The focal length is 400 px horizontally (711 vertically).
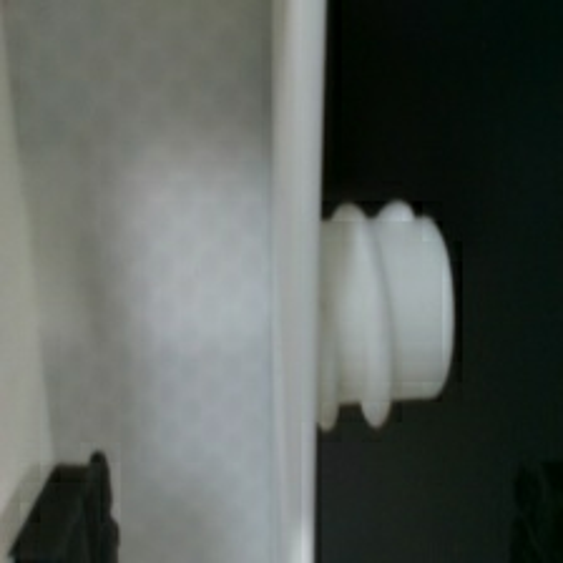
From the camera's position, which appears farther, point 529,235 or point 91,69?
point 529,235

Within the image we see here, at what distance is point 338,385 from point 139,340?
0.057m

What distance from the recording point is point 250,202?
0.328ft

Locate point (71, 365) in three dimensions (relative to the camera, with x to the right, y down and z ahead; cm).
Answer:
(-5.5, 1.3, 10.3)

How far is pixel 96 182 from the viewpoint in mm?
95

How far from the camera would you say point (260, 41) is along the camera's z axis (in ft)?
0.305

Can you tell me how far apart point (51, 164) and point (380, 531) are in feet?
0.357

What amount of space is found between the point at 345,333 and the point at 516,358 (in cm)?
7.7

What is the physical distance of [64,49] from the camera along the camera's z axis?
0.089 metres

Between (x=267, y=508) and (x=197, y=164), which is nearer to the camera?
(x=197, y=164)

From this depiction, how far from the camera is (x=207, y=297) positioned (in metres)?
0.103

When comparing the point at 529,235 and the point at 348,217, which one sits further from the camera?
the point at 529,235

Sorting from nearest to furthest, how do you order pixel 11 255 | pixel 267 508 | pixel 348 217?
pixel 348 217, pixel 11 255, pixel 267 508

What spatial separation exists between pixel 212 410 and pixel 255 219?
0.108 feet

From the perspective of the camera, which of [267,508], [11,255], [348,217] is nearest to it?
[348,217]

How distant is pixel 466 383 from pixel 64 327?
0.112 m

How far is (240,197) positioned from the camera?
0.099 m

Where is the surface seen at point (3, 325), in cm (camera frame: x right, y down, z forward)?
(-7.0, 0.7, 9.9)

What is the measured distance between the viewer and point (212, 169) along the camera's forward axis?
9.7cm

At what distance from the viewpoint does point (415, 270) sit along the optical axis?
0.073 meters

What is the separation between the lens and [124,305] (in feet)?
0.332

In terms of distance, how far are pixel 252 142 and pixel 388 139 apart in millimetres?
35

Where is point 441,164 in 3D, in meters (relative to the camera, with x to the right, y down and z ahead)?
(0.041, -0.017, 0.105)
